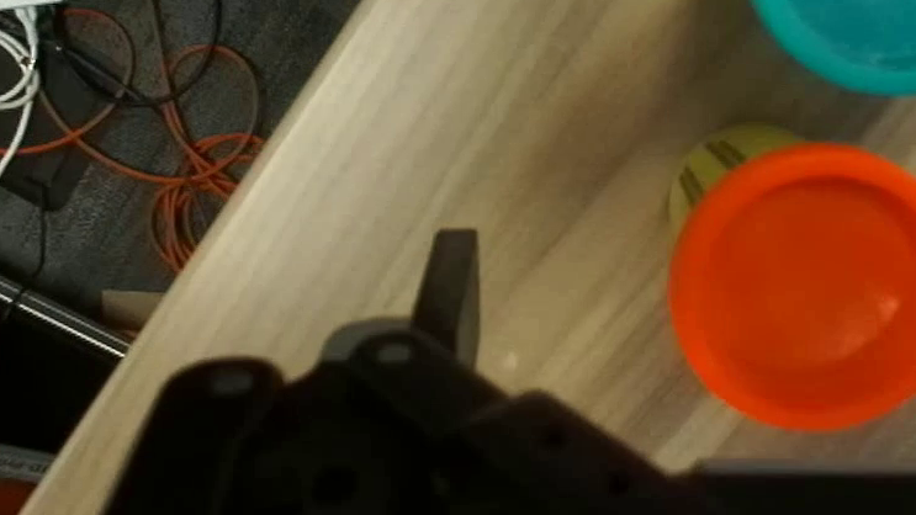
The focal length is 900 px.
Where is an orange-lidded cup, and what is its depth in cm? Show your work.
Pixel: (821, 288)
Endpoints: (806, 432), (831, 144)
Size in pixels = √((831 - 806)² + (432 - 144)²) = 289 px
True size ≈ 5.2 cm
Depth = focal length · true size / size in pixels = 900 · 5.2 / 289 = 16.2 cm
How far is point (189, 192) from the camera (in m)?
1.35
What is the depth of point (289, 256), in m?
0.21
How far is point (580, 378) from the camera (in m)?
0.22
